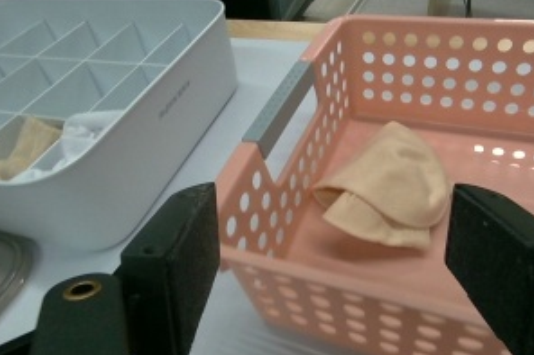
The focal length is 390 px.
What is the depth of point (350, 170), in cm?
24.7
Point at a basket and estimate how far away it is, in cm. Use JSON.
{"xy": [282, 109], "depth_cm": 21.7}
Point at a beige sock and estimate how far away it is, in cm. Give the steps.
Position in the image: (388, 193)
Edges: (355, 157), (429, 243)
Apparent size = sqrt((429 - 355)**2 + (243 - 157)**2) = 113 px
Actual size ~ 7.0 cm
Distance = focal length * actual size / apparent size = 390 * 7.0 / 113 = 24.2 cm
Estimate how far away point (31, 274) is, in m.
0.26
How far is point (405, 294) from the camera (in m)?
0.13
